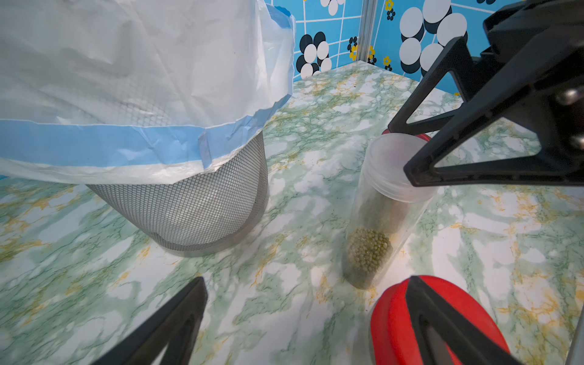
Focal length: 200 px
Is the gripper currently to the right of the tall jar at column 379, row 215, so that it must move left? no
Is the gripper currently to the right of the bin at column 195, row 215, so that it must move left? yes
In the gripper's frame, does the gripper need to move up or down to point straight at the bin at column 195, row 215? down
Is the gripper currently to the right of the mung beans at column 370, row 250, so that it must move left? no
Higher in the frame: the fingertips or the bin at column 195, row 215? the bin at column 195, row 215
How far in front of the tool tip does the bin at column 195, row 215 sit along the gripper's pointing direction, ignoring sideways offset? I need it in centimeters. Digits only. 12.4
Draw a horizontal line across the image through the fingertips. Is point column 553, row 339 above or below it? below
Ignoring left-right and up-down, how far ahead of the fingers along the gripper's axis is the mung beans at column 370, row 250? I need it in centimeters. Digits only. 8.0
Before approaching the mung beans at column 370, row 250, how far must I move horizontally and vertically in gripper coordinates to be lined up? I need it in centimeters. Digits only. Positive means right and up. [6.6, -6.3]
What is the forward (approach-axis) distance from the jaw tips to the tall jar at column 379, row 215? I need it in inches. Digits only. 2.6
